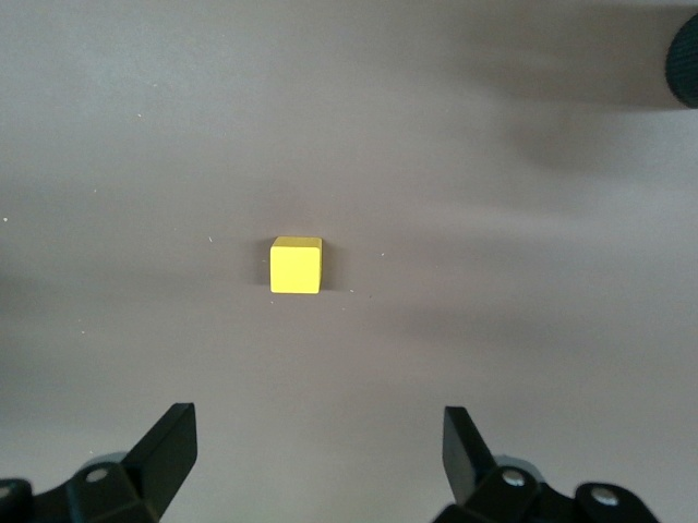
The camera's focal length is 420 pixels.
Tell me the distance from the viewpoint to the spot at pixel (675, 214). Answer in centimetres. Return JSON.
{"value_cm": 47.3}

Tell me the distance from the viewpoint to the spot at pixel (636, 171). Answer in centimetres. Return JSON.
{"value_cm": 45.8}

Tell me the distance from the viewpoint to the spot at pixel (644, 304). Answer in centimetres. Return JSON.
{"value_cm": 50.3}

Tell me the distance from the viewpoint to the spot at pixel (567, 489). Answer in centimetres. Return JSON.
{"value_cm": 57.7}

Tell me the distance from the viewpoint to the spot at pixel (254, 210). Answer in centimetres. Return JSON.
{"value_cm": 46.1}

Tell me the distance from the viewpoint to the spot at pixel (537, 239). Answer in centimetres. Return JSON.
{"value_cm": 47.7}

